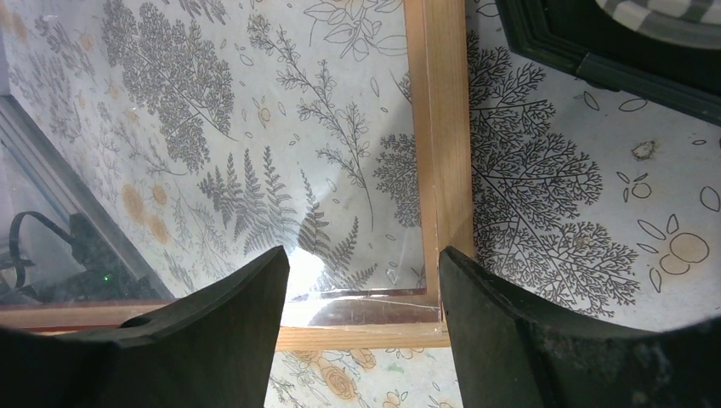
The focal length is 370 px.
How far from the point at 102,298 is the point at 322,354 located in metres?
0.300

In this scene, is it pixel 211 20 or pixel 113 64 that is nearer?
pixel 211 20

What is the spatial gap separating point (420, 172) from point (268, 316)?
0.303ft

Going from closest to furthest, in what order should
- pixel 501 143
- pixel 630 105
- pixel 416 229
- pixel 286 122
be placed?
pixel 630 105, pixel 501 143, pixel 416 229, pixel 286 122

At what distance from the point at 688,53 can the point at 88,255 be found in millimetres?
547

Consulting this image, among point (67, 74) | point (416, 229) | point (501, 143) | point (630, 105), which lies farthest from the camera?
point (67, 74)

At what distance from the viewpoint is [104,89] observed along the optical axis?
312 millimetres

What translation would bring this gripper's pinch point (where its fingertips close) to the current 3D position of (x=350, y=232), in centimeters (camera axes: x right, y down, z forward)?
(-0.7, -0.5, 5.7)

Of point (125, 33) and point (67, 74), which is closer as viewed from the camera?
point (125, 33)

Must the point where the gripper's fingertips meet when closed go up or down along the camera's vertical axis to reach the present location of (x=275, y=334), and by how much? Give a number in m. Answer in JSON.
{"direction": "down", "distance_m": 0.025}

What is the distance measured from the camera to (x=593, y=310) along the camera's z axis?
148mm

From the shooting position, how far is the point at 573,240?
144 mm

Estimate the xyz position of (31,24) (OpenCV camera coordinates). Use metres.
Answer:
(-0.318, -0.176, 0.349)

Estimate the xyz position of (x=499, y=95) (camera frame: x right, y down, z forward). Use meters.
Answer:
(0.053, -0.044, 0.142)

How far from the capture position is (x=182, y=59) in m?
0.241

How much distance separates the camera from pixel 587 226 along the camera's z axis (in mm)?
139

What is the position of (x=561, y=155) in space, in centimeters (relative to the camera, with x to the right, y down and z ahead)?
(7.4, -2.0, 13.7)

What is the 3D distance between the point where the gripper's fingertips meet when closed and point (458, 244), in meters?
0.045

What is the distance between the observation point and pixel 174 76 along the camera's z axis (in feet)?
0.824

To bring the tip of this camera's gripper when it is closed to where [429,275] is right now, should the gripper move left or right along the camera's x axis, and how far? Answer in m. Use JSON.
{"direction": "right", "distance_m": 0.034}

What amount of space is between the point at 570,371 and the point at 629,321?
117 millimetres

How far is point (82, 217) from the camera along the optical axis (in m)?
0.433

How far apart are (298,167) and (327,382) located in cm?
15.8

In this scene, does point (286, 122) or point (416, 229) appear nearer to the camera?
point (416, 229)

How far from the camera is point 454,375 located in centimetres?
19.8

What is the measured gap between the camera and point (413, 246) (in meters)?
0.186

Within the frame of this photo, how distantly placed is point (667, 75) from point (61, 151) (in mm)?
525
